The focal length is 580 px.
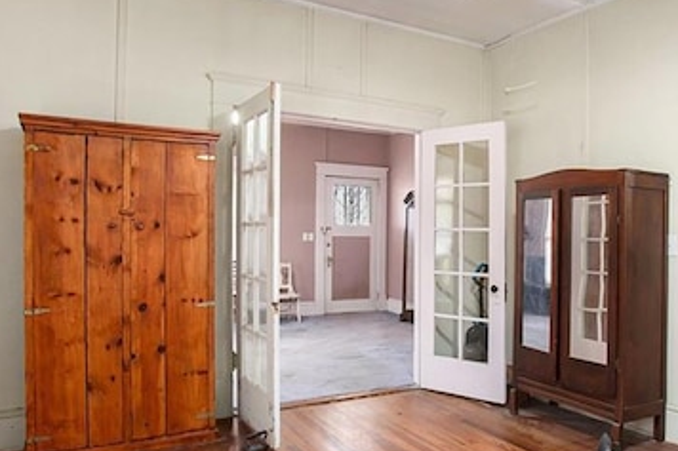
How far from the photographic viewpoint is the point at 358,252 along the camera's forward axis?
938cm

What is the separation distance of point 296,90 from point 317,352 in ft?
9.82

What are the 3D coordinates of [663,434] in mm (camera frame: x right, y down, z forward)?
(2014, 1304, 3293)

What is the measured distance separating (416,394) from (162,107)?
9.09 ft

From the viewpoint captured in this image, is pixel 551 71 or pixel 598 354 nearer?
pixel 598 354

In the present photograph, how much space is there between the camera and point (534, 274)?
3.89m

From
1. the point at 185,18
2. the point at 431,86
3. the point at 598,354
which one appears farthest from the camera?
the point at 431,86

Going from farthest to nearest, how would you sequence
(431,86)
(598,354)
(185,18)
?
(431,86) → (185,18) → (598,354)

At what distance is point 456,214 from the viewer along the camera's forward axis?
4.61 meters

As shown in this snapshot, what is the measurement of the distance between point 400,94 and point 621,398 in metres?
2.86

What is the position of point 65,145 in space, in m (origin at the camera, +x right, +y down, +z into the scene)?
(-1.42, -0.42, 3.40)

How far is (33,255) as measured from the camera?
333 centimetres

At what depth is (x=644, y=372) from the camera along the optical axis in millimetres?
3216

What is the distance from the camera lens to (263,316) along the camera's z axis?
3.69 metres

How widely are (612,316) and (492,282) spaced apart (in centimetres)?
115

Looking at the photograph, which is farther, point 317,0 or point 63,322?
point 317,0

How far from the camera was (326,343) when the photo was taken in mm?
6757

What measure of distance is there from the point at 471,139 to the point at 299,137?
15.7 ft

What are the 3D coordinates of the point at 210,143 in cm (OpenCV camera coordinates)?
(-74, -49, 370)

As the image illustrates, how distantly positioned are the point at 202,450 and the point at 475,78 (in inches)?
143

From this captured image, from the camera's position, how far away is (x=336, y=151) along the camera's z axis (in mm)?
9211

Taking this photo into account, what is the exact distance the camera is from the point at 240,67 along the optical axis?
4220 millimetres
